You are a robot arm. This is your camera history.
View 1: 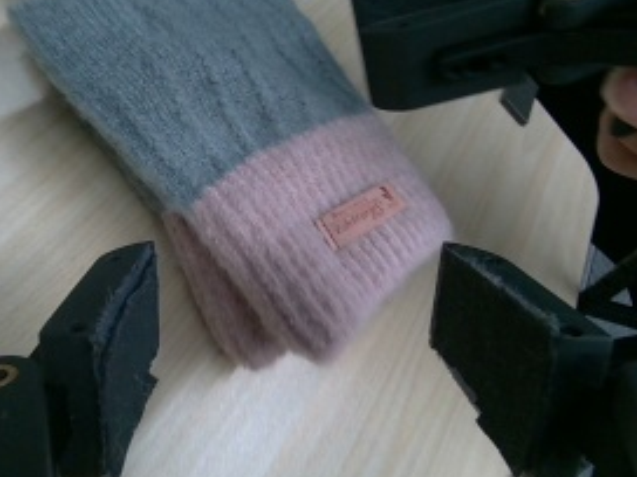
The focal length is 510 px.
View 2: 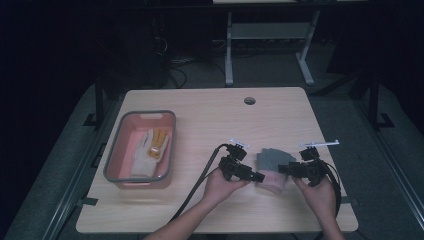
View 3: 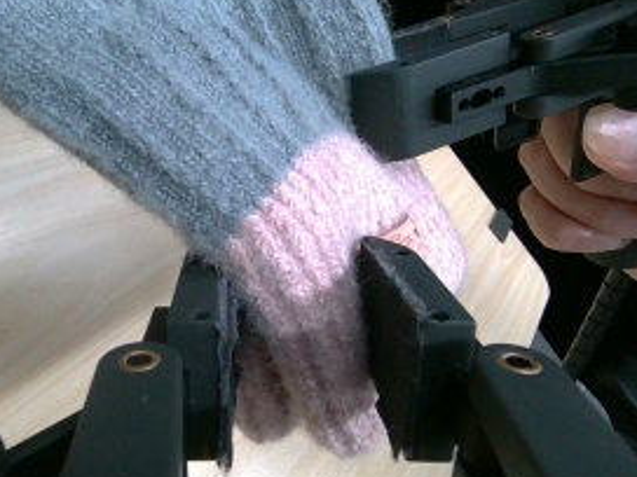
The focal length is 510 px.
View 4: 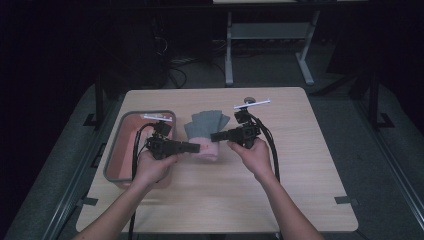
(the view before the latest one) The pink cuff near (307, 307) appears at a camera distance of 8.9 cm.
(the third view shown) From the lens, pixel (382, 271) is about 8.7 cm away.
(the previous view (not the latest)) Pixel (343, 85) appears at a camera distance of 13.2 cm.
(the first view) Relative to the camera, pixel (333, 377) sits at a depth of 16.7 cm.
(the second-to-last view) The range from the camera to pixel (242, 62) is 11.3 cm.
